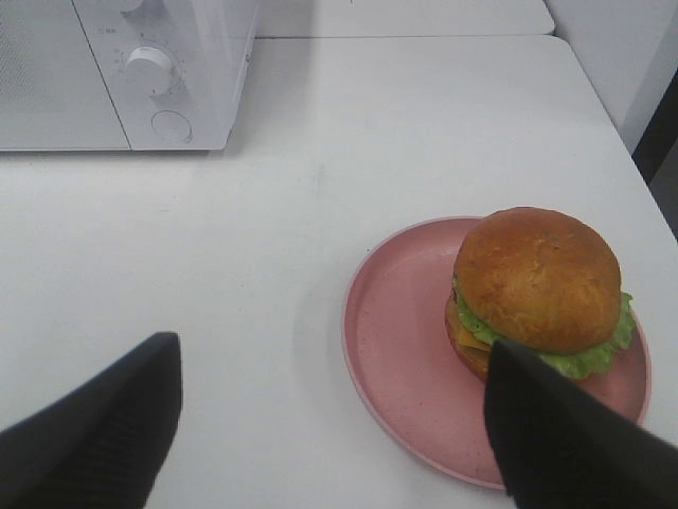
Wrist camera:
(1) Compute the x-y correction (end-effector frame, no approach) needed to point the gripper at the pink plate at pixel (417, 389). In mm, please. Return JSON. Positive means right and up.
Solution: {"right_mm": 58, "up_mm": -156}
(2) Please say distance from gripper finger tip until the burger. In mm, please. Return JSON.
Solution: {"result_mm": 222}
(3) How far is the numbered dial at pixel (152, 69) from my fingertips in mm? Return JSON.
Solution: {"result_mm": 382}
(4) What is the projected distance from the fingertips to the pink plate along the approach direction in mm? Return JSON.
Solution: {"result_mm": 199}
